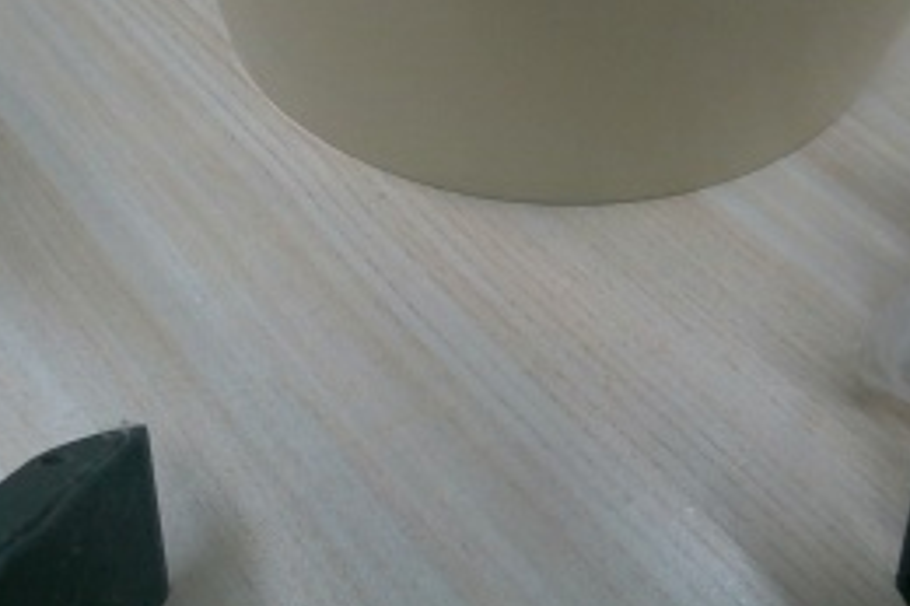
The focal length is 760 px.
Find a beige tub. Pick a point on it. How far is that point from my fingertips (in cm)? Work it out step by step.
Where the fingertips would meet: pixel (520, 446), depth ≈ 11.2 cm
Beige tub: pixel (537, 92), depth ≈ 10.4 cm
Forward = object depth - fingertip depth = 10.4 - 11.2 = -0.8 cm
Right of the fingertips ≈ 0.2 cm
Down from the fingertips ≈ -4.9 cm
Straight-line distance = √(forward² + right² + down²) = √((-0.8)² + 0.2² + (-4.9)²) = 5.0 cm
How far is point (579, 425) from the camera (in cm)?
10.7
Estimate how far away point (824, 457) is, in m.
0.104
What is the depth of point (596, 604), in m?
0.096
